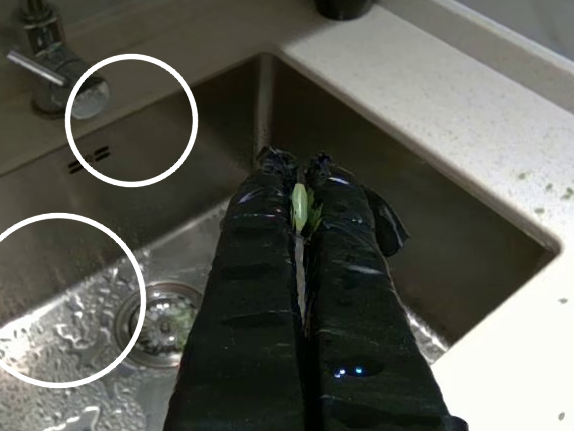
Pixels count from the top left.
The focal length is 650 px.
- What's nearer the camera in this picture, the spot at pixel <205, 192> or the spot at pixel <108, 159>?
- the spot at pixel <108, 159>
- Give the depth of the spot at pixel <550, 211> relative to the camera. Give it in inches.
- 24 inches
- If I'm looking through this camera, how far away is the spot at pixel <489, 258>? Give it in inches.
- 26 inches
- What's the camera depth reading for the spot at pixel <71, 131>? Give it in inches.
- 26 inches
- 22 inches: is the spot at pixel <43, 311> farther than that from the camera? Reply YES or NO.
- YES
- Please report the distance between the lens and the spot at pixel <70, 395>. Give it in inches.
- 26 inches
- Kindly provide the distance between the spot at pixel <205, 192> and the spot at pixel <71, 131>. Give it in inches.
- 9 inches
